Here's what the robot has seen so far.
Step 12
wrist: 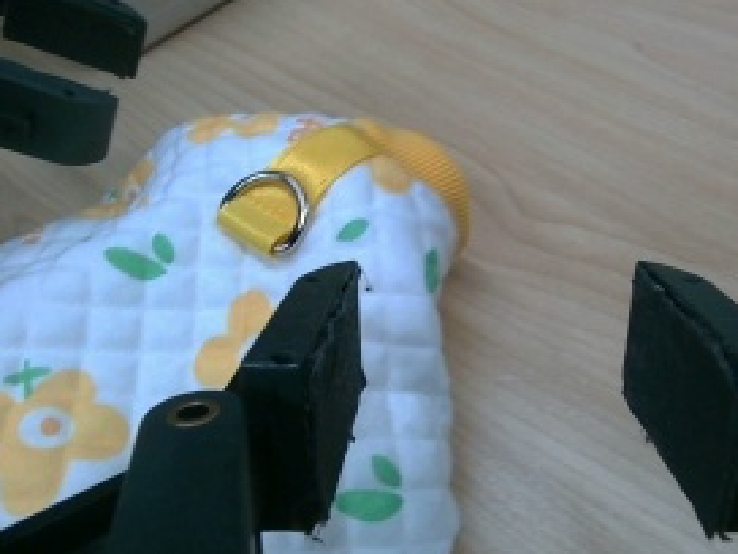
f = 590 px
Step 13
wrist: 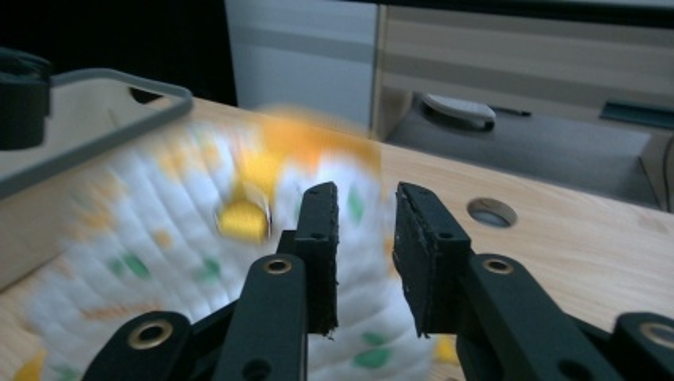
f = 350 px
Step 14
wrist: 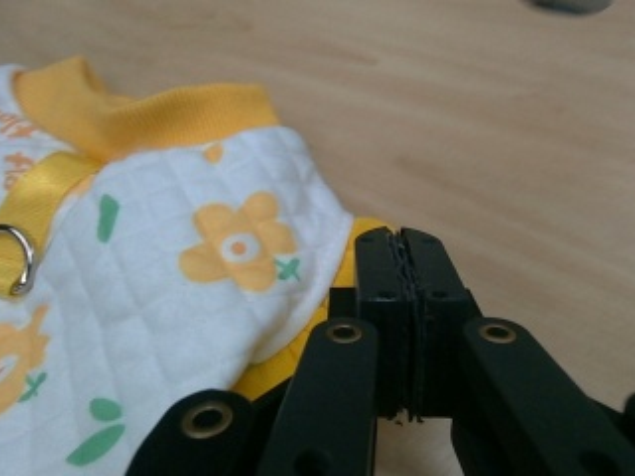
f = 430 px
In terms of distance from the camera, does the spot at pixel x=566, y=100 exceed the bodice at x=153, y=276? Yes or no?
yes
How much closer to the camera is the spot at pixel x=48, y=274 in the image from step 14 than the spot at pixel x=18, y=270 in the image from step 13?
0.162 m
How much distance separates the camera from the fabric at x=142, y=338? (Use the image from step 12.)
~0.139 m
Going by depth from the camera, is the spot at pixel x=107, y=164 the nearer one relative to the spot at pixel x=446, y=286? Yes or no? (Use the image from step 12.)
no
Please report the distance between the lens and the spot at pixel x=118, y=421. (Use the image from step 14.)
~0.084 m
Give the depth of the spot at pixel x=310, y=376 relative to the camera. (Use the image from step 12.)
~0.072 m
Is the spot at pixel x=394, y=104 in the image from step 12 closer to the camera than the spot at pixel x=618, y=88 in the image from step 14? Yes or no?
no
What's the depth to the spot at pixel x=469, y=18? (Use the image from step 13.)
~1.214 m
